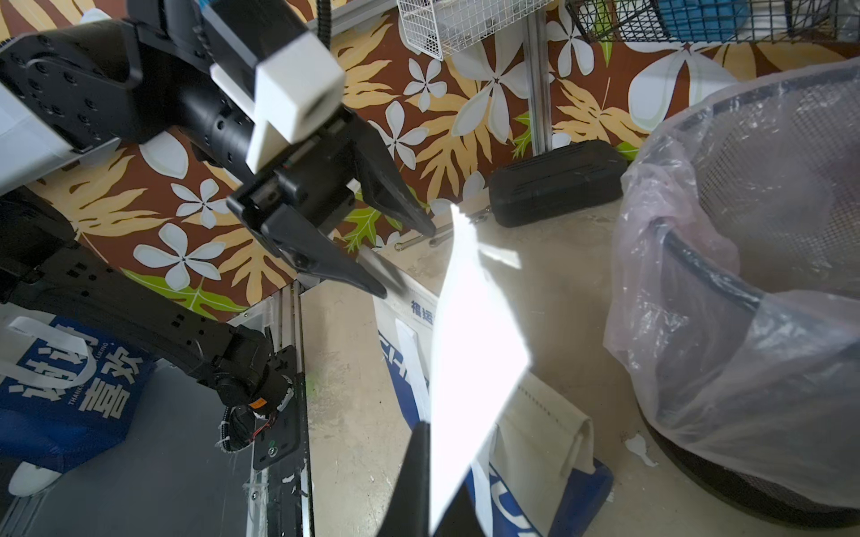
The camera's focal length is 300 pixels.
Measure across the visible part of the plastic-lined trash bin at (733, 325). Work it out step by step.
Physical size ≈ 32.7 cm
Edge pixels: (732, 87), (732, 500)
Size in the image = 500 - 87 = 413 px
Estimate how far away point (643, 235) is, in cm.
17.6
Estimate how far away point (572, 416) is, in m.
0.120
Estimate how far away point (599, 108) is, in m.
0.623
